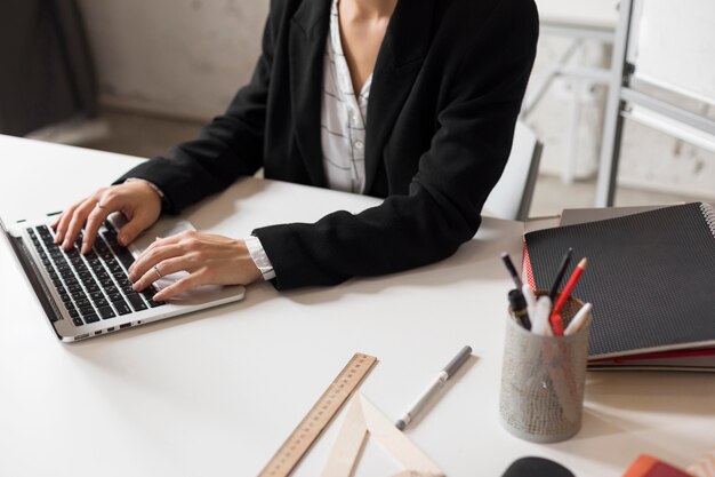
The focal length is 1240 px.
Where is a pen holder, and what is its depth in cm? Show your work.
Position in the image: (544, 381)
Endpoints: (535, 442), (569, 299)
Span in the image = √((569 - 535)² + (442 - 299)²) = 147 px
Real span ≈ 13.8 cm
Depth = focal length · real span / span in the image = 1240 · 13.8 / 147 = 116.4 cm
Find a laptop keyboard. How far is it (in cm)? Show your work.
Position in the image: (91, 277)
Endpoints: (27, 232), (145, 309)
Span in the image = √((145 - 27)² + (309 - 232)²) = 141 px
Real span ≈ 16.2 cm
Depth = focal length · real span / span in the image = 1240 · 16.2 / 141 = 142.5 cm
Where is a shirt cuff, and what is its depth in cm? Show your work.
Position in the image: (259, 257)
Endpoints: (249, 237), (271, 279)
Span in the image = √((271 - 249)² + (279 - 237)²) = 47 px
Real span ≈ 5.5 cm
Depth = focal length · real span / span in the image = 1240 · 5.5 / 47 = 145.1 cm
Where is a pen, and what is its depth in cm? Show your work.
Position in the image: (434, 387)
Endpoints: (398, 428), (471, 347)
Span in the image = √((471 - 398)² + (428 - 347)²) = 109 px
Real span ≈ 11.0 cm
Depth = focal length · real span / span in the image = 1240 · 11.0 / 109 = 125.1 cm
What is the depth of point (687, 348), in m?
1.220
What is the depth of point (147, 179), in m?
1.594
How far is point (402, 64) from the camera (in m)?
1.571
